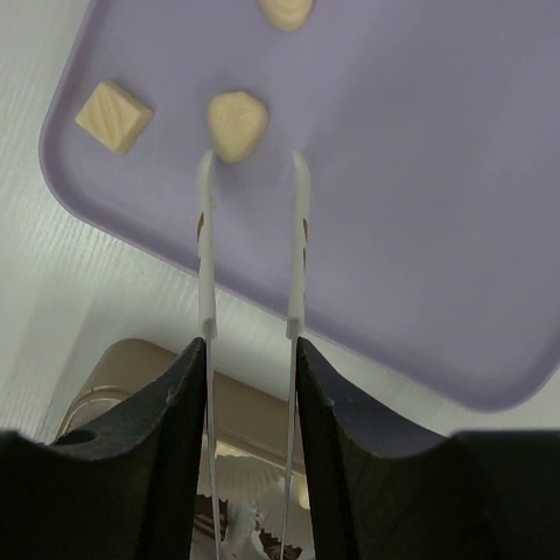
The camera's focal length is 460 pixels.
How far past the fingertips, in the pointing direction, is the lavender tray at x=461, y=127 in mm? Tell me briefly.

The lavender tray: 128 mm.

Align with the lavender tray: left or right? Answer in a sentence.

For the lavender tray, it's right.

